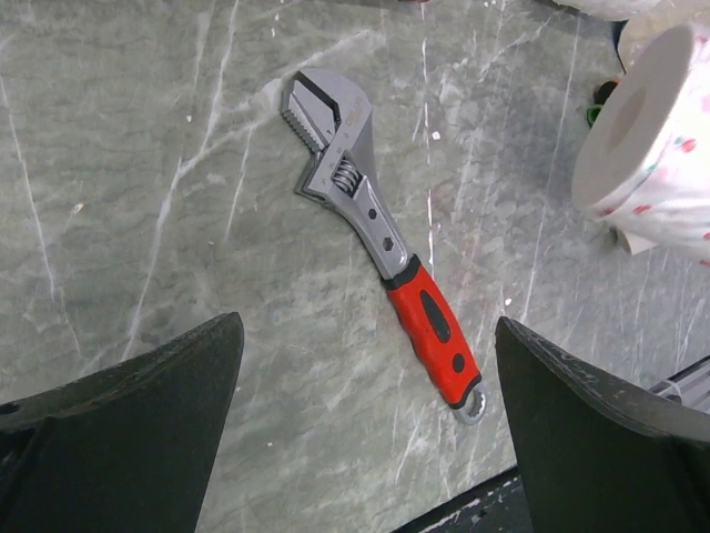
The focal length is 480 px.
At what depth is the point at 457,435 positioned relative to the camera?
1.112ft

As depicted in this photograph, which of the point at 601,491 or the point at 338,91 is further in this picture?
the point at 338,91

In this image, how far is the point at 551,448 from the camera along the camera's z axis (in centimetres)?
9.6

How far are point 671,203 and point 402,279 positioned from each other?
149mm

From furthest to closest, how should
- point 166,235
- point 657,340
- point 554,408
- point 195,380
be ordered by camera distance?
point 657,340 > point 166,235 > point 195,380 > point 554,408

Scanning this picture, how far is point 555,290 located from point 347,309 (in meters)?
0.226

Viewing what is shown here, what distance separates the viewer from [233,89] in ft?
0.783

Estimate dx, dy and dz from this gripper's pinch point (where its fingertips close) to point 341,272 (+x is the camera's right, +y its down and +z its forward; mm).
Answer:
(-12, -15, 129)

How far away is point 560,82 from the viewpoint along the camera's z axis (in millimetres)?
419

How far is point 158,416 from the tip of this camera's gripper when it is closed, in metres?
0.069

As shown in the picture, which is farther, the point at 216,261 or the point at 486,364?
the point at 486,364

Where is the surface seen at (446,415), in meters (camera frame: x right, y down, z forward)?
(0.065, 0.105, 0.332)

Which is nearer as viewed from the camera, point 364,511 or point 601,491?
point 601,491

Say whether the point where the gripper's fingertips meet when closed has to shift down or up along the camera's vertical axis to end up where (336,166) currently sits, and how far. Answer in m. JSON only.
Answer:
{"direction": "up", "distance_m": 0.072}

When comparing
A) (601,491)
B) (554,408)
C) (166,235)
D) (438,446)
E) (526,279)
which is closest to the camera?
(601,491)

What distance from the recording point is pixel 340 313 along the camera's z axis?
277 mm

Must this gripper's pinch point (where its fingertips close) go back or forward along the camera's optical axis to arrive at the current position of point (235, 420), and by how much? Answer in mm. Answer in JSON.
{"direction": "forward", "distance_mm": 91}

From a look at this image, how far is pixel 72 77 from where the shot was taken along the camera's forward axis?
0.199 m

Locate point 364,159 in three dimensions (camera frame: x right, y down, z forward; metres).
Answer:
(0.006, -0.060, 0.271)

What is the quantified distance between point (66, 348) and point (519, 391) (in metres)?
0.176

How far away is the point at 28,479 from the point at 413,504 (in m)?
0.294

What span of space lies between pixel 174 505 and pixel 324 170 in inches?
7.05

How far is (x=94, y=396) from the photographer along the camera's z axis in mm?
85

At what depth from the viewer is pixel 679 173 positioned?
22.2cm

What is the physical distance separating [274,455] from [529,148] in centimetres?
30.6

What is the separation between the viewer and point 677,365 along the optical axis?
60.2 centimetres

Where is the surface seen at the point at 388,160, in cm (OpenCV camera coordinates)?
(2.2, -6.6, 29.9)
